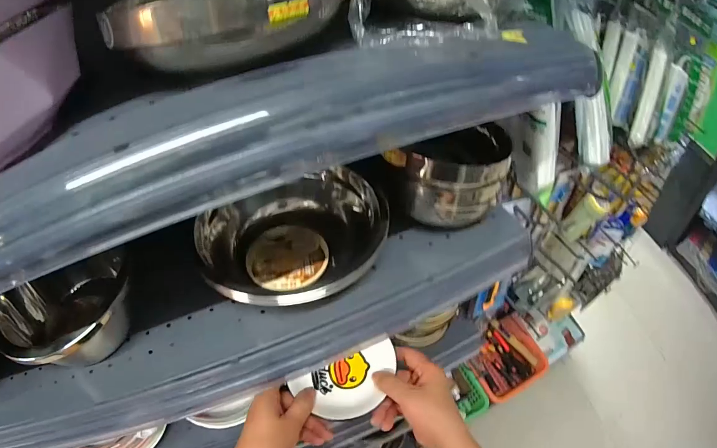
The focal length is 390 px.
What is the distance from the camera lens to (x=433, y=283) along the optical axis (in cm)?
39.1

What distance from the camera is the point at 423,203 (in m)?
0.434

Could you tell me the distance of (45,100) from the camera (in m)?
0.154

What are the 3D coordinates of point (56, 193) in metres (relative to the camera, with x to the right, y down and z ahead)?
(-0.140, -0.016, 0.139)

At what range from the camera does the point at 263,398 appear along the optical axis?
368 millimetres

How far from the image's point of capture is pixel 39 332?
0.317 m

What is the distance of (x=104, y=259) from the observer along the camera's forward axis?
360 mm

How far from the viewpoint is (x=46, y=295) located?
34.2 cm

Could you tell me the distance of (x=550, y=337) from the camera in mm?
1533

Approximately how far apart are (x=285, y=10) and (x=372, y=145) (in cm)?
8.7

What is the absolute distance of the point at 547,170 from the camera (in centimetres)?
46.2

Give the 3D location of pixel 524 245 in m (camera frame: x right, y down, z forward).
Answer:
(0.205, 0.024, 0.440)

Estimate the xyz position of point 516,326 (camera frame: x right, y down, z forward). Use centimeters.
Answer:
(66.8, 41.2, 146.5)
